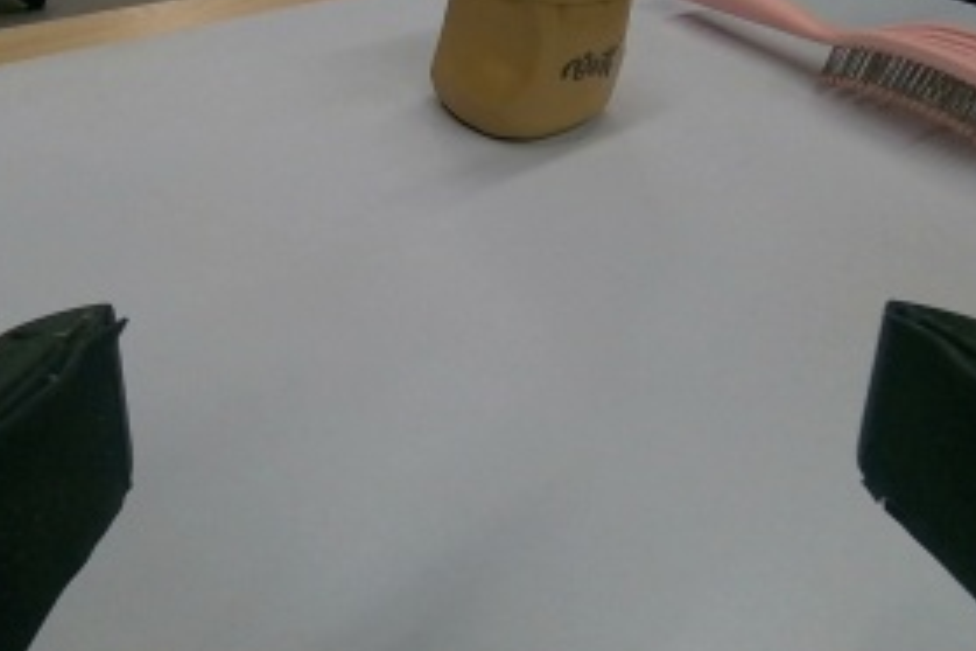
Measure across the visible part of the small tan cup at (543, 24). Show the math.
Actual size ≈ 7.3 cm
Opposite edges: (450, 2), (620, 43)
Size in pixels = sqrt((620 - 450)^2 + (43 - 2)^2) = 175 px
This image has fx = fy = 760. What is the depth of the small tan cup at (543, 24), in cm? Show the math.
Distance = focal length * actual size / size in pixels = 760 * 7.3 / 175 = 31.7 cm
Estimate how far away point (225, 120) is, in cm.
32.4
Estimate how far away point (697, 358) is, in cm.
23.1
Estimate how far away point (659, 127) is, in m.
0.350
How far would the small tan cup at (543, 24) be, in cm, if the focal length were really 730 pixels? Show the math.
Distance = focal length * actual size / size in pixels = 730 * 7.3 / 175 = 30.5 cm
